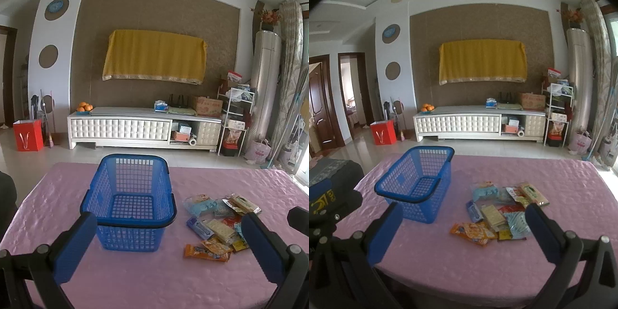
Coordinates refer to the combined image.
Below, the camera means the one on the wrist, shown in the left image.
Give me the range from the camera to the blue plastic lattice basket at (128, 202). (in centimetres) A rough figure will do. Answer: Looks like 49 centimetres.
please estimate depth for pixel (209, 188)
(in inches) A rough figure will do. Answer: Depth: 23 inches.
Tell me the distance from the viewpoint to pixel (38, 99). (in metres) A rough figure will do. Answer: Its depth is about 1.71 metres.
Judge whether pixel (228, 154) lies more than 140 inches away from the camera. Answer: no
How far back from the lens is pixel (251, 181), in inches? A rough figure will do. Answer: Its depth is about 25 inches.
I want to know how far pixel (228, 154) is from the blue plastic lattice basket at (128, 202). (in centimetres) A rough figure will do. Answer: Straight line: 171 centimetres.
